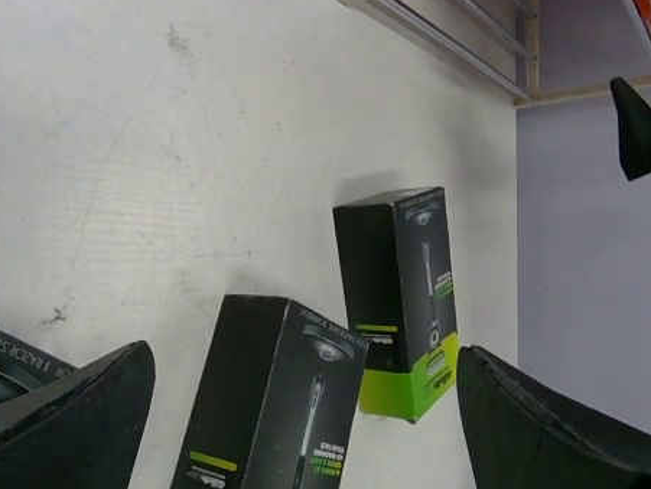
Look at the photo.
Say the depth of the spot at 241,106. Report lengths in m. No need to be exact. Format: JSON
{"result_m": 0.38}
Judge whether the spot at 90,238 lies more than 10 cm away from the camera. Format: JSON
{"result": true}
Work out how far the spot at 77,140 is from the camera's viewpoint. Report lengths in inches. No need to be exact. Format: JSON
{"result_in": 11}
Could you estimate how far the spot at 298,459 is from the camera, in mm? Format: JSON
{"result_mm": 333}
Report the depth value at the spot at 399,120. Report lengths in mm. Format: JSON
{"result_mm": 552}
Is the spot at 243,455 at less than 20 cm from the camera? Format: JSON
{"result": false}
